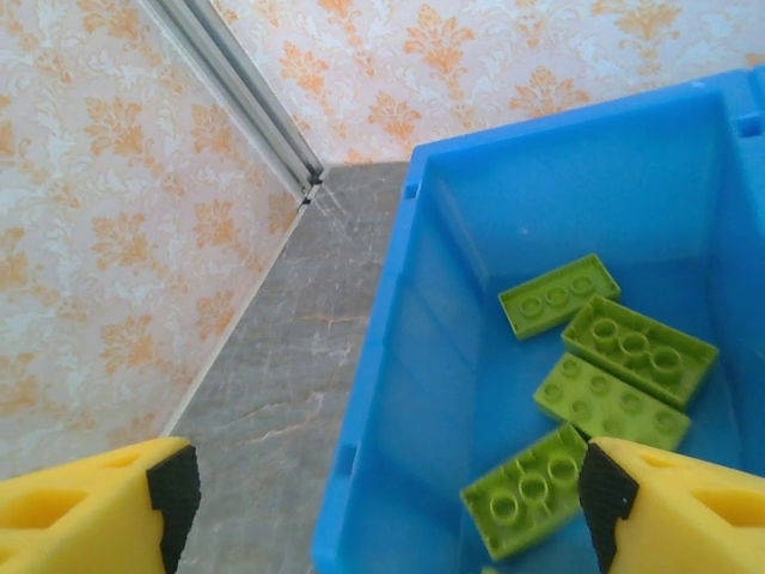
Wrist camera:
<question>Turning the image 90 degrees clockwise, in which half would the lime-green brick located at (667,364) land, top or bottom?</question>
<answer>bottom</answer>
<question>In a mirror-image copy of this photo, is the lime-green brick located at (667,364) to the left or right of the lime green brick located at (527,496)?</question>
<answer>left</answer>
<question>Reading the image from its top edge downward, does the lime-green brick located at (667,364) come after the lime green brick located at (527,496)?</question>
<answer>no</answer>
<question>Would nudging the camera rightward bring the blue tray located at (647,182) closer to the middle of the view?</question>
<answer>yes</answer>
